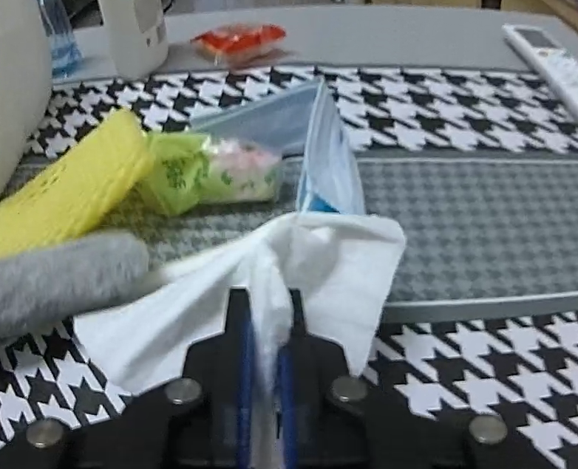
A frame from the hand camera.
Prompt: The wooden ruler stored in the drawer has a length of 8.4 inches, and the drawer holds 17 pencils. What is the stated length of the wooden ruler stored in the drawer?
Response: 8.4 inches.

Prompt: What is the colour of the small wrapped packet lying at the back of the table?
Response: The small packet at the back is red.

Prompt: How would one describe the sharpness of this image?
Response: Somewhat soft and blurry.

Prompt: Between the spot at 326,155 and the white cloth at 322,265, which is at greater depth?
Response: spot at 326,155

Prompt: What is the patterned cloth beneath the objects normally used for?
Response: It is normally used to cover and protect a table.

